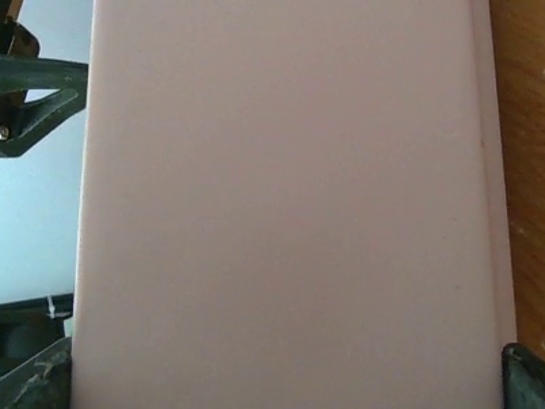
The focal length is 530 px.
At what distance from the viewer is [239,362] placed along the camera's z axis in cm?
8.7

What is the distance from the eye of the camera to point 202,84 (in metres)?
0.094

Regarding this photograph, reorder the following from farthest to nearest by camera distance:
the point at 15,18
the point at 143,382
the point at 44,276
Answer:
1. the point at 44,276
2. the point at 15,18
3. the point at 143,382

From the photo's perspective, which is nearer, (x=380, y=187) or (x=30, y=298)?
(x=380, y=187)

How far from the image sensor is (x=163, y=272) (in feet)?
0.293

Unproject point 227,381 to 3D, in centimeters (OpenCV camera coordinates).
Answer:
(-0.7, 2.8, 8.6)

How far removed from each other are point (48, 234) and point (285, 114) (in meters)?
0.831

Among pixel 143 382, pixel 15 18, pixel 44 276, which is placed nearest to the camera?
pixel 143 382

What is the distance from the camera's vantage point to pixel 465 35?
96 millimetres

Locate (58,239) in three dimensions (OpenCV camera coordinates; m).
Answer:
(-0.340, 0.055, 0.852)

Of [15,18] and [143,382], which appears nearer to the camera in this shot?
[143,382]

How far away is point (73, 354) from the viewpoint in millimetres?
90

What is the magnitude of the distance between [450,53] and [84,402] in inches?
3.42

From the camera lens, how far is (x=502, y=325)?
8.9 centimetres

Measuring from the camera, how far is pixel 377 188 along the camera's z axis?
0.091 meters

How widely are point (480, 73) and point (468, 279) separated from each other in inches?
1.49

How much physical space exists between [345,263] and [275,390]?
0.076 feet

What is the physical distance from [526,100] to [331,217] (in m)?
0.060

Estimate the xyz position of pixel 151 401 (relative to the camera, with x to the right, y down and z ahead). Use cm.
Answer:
(-1.9, 3.1, 8.6)

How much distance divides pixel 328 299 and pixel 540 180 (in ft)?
0.200

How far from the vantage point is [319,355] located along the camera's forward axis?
8.7cm

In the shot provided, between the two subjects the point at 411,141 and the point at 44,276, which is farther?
the point at 44,276

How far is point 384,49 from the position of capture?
0.312 feet
